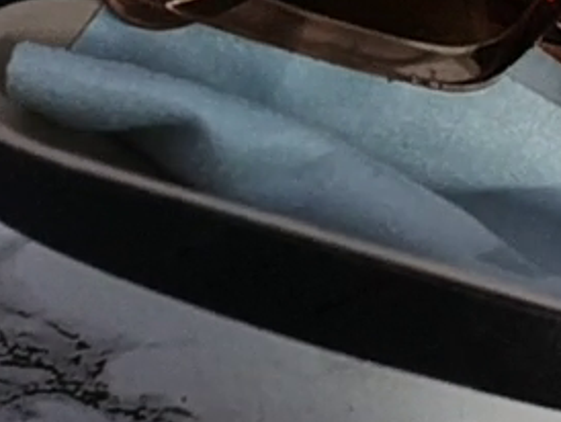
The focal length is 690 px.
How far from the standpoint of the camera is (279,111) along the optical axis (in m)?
0.086

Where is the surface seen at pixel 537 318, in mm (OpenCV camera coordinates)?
(24, 10, 61)

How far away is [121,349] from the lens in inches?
4.05

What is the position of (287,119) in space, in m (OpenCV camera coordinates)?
(0.001, -0.011, 0.085)

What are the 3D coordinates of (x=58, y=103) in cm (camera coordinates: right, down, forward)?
(-2.6, -1.3, 7.9)

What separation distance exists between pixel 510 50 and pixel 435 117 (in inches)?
0.63

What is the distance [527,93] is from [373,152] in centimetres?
2.6

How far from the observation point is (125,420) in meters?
0.101

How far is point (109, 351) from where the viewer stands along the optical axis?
102 millimetres

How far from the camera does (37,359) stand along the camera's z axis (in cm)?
10.0

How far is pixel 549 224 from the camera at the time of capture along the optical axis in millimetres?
88

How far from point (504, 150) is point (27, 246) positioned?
0.236ft

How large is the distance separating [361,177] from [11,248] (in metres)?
0.056

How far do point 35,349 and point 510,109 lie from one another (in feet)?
0.257

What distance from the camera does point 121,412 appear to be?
0.332 feet

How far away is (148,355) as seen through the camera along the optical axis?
10.3 centimetres

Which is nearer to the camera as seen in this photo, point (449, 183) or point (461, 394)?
point (449, 183)

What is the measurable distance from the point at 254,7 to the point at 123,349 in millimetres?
53

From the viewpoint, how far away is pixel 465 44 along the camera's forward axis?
0.091 m
